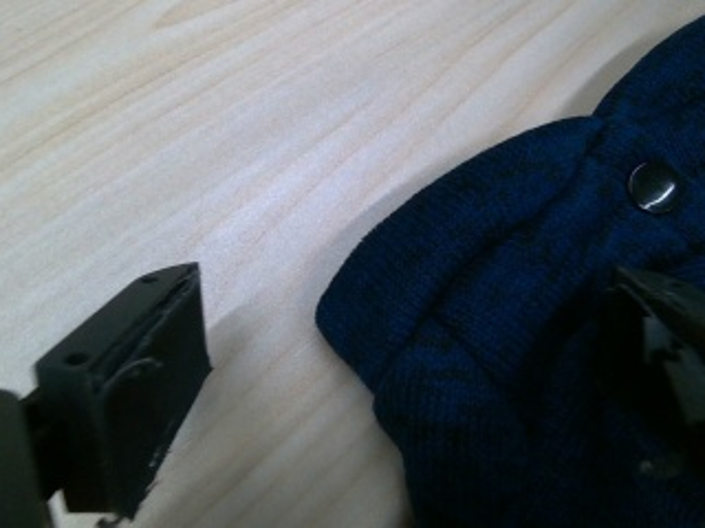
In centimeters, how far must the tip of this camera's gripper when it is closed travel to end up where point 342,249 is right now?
2.0

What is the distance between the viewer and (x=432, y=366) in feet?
0.290

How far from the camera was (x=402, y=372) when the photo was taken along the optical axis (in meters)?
0.090

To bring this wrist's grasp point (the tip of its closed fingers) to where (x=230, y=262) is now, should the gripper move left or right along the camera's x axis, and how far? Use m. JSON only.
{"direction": "left", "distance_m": 0.041}

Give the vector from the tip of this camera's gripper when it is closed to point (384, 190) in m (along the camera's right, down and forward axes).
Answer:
(-0.003, -0.027, 0.015)

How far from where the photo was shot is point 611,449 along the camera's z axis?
78 millimetres

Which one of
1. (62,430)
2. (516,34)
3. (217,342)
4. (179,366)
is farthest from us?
(516,34)

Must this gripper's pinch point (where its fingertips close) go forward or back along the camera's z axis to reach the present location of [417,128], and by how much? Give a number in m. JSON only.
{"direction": "forward", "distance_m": 0.022}

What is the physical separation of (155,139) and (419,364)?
0.090 meters

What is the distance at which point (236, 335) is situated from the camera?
11.2 cm

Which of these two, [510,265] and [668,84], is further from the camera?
[668,84]

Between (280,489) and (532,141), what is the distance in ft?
0.305

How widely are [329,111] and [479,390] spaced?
0.282 ft

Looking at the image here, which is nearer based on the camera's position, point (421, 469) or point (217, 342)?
point (421, 469)

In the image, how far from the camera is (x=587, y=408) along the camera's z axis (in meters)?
0.080

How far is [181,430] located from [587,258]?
94 millimetres

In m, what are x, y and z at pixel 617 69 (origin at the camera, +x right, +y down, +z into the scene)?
(0.084, -0.062, 0.149)

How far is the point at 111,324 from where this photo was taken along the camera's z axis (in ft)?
0.233

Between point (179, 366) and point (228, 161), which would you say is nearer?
point (179, 366)

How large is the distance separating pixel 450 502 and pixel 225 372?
56 millimetres

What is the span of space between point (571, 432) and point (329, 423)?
0.052 metres

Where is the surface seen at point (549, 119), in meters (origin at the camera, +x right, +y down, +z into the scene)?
(0.059, -0.043, 0.141)

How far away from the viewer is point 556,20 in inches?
6.02

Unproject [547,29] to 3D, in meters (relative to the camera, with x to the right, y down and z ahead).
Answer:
(0.062, -0.075, 0.151)

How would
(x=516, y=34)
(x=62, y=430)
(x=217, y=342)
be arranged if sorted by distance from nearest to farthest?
(x=62, y=430) → (x=217, y=342) → (x=516, y=34)

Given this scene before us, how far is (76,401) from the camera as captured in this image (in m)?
0.061

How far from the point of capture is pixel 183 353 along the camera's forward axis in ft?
0.277
